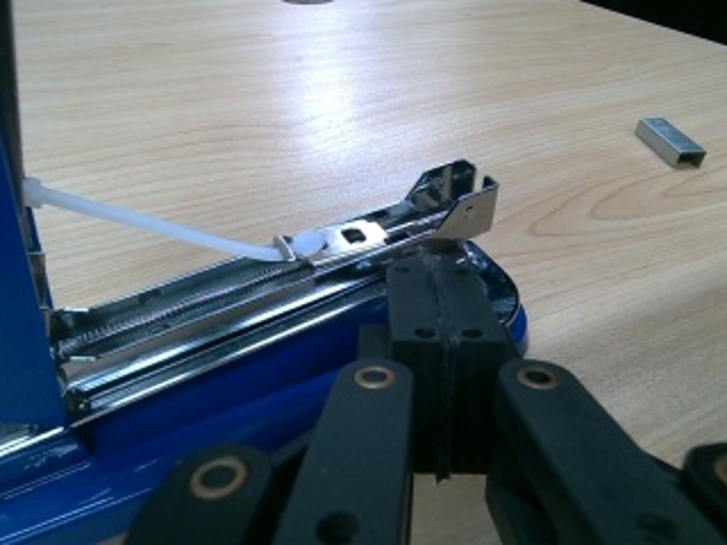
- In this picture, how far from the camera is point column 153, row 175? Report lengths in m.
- 0.202 m
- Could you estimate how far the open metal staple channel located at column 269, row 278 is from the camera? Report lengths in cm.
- 9.3 cm
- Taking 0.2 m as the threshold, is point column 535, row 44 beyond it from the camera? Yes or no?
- yes
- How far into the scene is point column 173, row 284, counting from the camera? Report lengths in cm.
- 9.2 cm
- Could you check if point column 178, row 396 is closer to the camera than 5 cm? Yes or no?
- no
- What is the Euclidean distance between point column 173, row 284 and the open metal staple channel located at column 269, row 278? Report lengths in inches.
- 0.7 in
